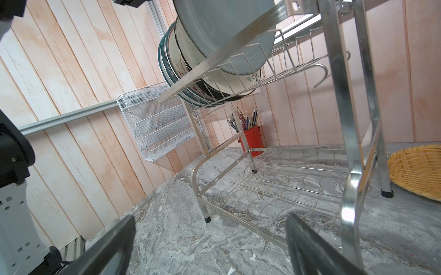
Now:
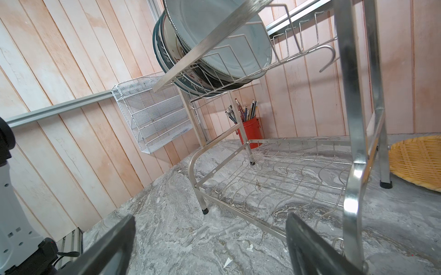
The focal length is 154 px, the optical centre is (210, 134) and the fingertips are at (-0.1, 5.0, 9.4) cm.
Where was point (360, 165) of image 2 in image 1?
[356, 175]
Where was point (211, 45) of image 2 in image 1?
[213, 63]
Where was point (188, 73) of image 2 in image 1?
[192, 86]
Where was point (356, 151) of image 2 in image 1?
[352, 162]
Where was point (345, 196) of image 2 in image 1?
[342, 205]
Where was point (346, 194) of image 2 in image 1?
[343, 203]
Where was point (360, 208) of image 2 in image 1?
[357, 217]
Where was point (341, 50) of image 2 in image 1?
[332, 67]
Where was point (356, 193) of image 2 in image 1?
[352, 202]
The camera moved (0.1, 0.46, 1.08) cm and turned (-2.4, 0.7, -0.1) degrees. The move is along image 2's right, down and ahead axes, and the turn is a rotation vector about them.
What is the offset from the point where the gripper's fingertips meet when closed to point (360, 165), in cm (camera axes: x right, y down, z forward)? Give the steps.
Same point in image 1: (356, 175)
Lens distortion: small
Without the rotation = (356, 175) rotated by (2.4, -0.7, 0.1) degrees = (351, 168)
Parallax in x = 351 − 360 = -9 px, too small to triangulate
Depth by eye ≈ 16.9 cm
Right of the camera ≈ 16.5 cm
Down from the camera ≈ 3.1 cm
Offset = (right, down, depth) − fingertips = (16.5, 3.1, 16.9) − (-0.1, 5.0, 9.4) = (16.6, -1.9, 7.5) cm
Between the fingers? no
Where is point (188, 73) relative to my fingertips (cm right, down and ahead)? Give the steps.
Same point in image 1: (192, 86)
Lens distortion: small
Without the rotation = (192, 86) rotated by (2.4, -0.7, 0.1) degrees = (190, 79)
Parallax in y = 79 − 73 = 6 px, too small to triangulate
Depth by eye ≈ 26.9 cm
Right of the camera ≈ -3.7 cm
Down from the camera ≈ -10.0 cm
Offset = (right, down, depth) − fingertips = (-3.7, -10.0, 26.9) − (-0.1, 5.0, 9.4) = (-3.6, -15.0, 17.5) cm
Between the fingers? no
